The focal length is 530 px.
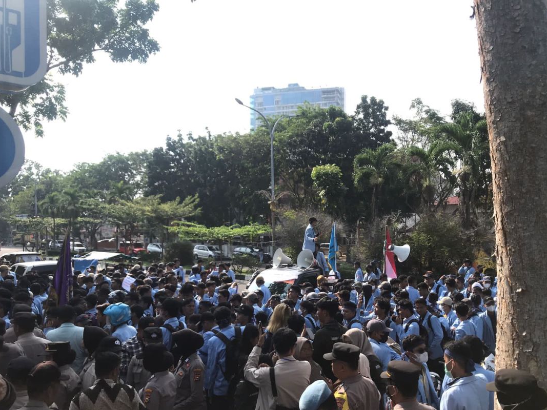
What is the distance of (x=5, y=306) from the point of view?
783 cm

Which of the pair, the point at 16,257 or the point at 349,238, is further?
the point at 349,238

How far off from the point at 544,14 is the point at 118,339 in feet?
15.6

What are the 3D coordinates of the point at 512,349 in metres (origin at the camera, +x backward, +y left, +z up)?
(-3.03, -1.38, -0.83)

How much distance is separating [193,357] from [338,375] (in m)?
1.87

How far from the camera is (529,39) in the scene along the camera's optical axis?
3.10 m

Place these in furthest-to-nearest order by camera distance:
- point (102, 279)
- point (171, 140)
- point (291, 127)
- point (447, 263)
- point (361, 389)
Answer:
point (171, 140)
point (291, 127)
point (447, 263)
point (102, 279)
point (361, 389)

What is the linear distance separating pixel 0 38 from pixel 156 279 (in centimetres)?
1074

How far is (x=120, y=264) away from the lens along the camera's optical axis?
16656 millimetres

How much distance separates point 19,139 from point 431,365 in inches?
252

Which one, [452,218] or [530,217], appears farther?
[452,218]

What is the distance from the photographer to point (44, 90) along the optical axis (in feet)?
52.2

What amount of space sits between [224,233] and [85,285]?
19976 millimetres

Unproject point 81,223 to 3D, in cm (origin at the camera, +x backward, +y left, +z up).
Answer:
(-4846, 1757, -172)

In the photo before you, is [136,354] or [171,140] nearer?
[136,354]

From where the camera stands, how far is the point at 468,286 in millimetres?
12494

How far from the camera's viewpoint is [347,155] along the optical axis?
3734 cm

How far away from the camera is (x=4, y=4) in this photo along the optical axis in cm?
285

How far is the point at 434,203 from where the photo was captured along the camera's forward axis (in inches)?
1267

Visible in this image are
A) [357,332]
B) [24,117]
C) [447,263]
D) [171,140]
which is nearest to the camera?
[357,332]

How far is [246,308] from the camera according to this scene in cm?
669

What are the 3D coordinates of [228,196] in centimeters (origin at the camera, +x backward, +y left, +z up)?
(-4609, 394, 74)

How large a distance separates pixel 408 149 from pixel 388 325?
22045 millimetres
